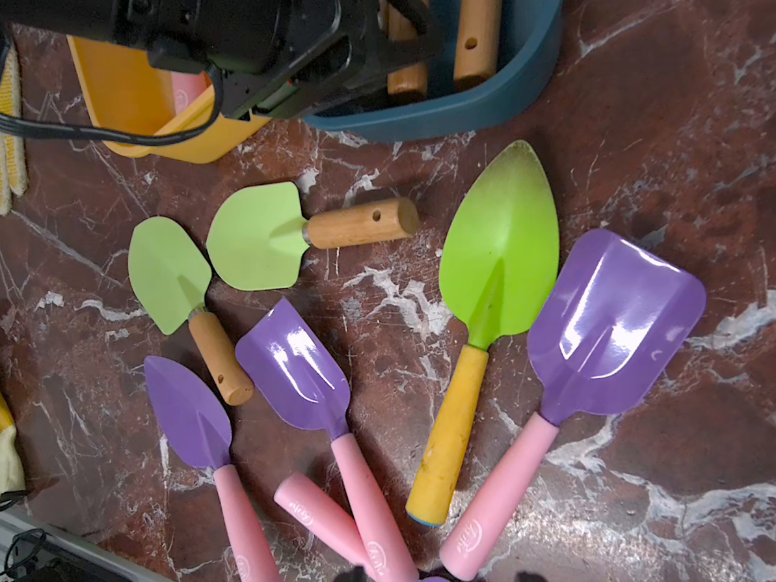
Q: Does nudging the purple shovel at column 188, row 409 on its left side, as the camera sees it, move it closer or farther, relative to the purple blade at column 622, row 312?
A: Closer
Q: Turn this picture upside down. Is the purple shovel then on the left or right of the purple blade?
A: Right
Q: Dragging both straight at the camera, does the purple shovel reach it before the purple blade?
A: No
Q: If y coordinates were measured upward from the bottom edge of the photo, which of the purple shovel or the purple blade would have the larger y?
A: The purple blade
